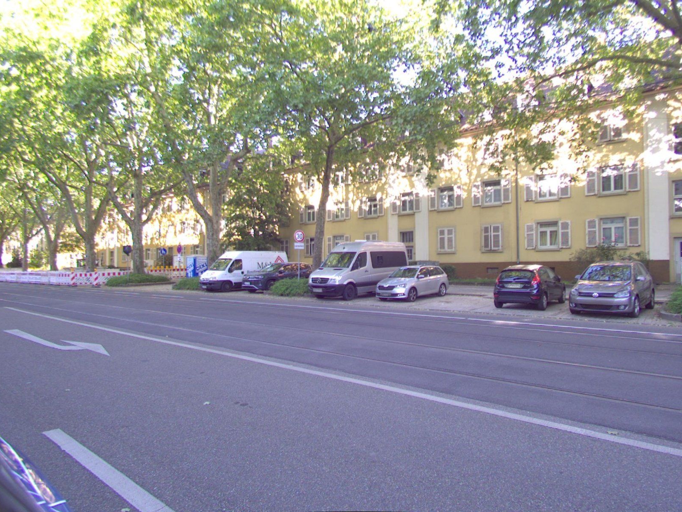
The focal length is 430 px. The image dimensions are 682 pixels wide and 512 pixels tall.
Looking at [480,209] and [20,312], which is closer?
[20,312]

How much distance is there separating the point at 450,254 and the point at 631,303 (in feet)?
60.2

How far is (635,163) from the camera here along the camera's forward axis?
73.6 feet

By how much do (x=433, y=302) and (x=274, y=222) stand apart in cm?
2343

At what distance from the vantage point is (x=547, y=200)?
2539cm

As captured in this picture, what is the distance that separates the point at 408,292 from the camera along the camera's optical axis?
17.3m

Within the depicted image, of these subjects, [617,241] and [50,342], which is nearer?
[50,342]

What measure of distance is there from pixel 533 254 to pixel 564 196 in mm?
3797

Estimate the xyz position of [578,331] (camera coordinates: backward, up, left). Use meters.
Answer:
(-8.66, -1.53, -4.96)

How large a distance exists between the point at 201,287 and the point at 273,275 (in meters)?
4.53

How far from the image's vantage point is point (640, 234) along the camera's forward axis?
72.9 feet

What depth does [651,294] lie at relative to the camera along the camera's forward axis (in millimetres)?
12991

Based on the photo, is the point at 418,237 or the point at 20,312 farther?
the point at 418,237

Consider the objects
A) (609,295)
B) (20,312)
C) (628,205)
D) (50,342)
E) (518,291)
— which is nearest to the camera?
(50,342)

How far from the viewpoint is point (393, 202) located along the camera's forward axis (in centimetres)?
3273

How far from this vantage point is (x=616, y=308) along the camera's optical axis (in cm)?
1141

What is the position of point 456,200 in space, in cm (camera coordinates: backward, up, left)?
(-2938, 375, -807)

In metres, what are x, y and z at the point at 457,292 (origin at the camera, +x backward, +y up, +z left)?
(-20.66, -1.76, -5.75)

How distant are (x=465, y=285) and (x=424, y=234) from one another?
703 centimetres

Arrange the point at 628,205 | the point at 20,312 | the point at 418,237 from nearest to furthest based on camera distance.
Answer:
the point at 20,312 < the point at 628,205 < the point at 418,237

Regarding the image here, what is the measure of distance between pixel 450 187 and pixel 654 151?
12.0 meters

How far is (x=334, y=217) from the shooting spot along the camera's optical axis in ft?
122

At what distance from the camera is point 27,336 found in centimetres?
944
